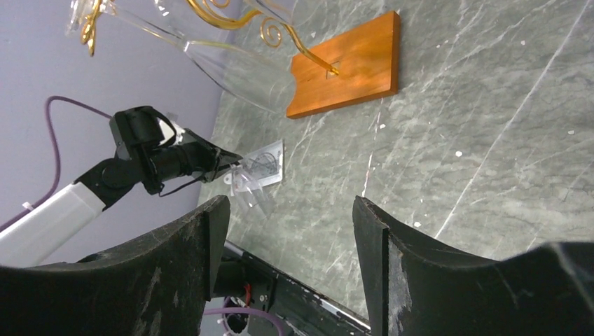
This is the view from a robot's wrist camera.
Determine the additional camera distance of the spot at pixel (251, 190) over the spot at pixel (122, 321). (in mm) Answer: 559
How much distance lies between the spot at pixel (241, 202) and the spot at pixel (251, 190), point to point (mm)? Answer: 43
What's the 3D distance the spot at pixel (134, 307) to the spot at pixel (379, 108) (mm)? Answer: 410
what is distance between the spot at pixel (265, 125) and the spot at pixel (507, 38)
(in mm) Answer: 430
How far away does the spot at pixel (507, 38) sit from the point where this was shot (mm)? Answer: 328
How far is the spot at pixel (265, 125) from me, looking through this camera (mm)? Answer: 630
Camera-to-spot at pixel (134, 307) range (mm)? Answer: 66
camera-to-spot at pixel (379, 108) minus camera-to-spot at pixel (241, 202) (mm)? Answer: -210
